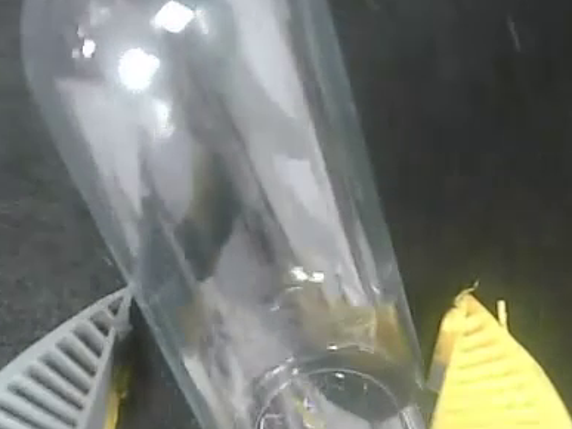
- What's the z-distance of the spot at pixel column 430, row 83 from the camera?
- approximately 0.123 metres
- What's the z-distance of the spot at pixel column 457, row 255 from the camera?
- approximately 0.141 metres
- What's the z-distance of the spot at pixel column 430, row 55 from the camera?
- approximately 0.121 metres
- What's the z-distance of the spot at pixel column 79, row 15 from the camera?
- approximately 0.100 metres
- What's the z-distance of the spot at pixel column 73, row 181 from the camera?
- approximately 0.123 metres
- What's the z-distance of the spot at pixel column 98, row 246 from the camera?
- approximately 0.130 metres
